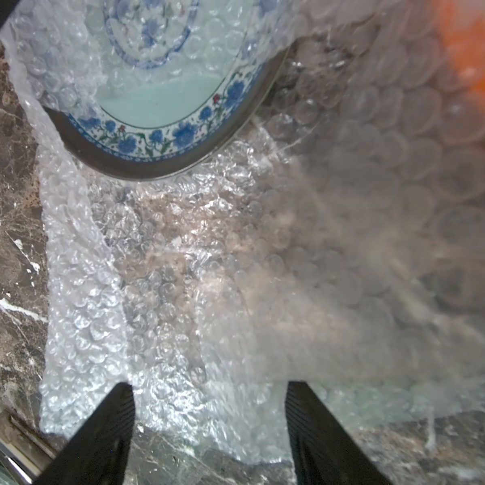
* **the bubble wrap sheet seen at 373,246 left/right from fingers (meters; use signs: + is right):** 0.069
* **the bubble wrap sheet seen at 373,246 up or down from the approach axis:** up
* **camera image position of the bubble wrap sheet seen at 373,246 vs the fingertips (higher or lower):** higher
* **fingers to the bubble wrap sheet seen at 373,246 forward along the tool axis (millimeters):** 41
